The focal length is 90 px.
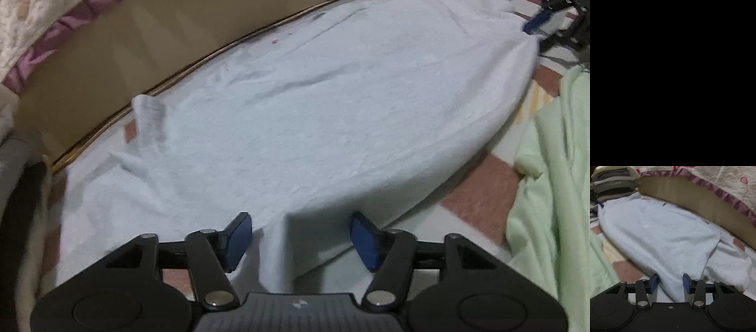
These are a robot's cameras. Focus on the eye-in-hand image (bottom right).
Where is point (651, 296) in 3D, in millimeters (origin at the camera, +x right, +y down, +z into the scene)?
(-35, 76, 136)

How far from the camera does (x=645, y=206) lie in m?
0.426

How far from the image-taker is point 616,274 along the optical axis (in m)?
0.159

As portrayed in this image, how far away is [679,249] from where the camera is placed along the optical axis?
0.653ft

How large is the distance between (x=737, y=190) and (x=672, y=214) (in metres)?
0.319

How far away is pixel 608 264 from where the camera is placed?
0.154 metres

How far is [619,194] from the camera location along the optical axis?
1.798 ft

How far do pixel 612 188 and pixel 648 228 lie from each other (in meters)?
0.534

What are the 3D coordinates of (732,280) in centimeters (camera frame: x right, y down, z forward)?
(11.8, 6.0, 15.2)

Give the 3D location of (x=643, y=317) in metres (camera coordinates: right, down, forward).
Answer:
(-0.017, 0.039, 0.042)

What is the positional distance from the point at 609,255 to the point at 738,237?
53.5 centimetres

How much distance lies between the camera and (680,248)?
0.658 ft

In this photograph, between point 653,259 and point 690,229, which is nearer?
point 653,259

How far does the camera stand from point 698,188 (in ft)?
1.409

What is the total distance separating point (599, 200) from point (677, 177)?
0.537m

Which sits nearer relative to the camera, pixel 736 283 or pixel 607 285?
pixel 607 285

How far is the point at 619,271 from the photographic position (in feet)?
0.543

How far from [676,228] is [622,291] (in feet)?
0.842

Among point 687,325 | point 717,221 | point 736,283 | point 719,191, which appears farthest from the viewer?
point 717,221

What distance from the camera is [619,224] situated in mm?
254

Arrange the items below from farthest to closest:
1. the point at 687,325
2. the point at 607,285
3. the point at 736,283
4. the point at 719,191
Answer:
the point at 719,191, the point at 736,283, the point at 607,285, the point at 687,325

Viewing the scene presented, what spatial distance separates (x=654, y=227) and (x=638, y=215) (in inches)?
4.17

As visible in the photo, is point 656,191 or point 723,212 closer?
point 723,212
